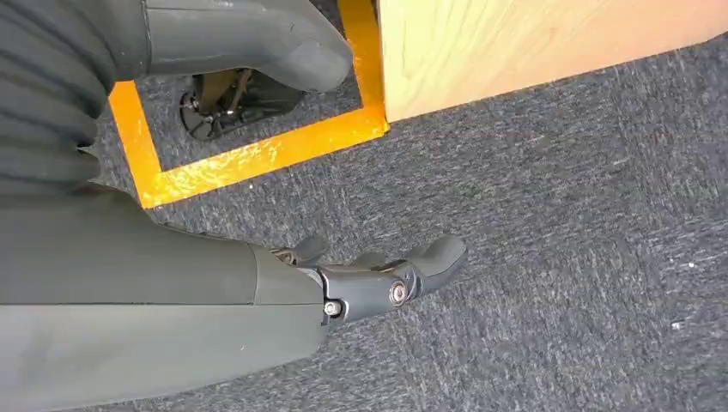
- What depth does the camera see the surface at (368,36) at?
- approximately 0.593 m
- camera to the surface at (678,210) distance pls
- approximately 0.571 m
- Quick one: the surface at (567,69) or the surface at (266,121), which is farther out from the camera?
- the surface at (266,121)
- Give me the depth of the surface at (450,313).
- approximately 0.609 m
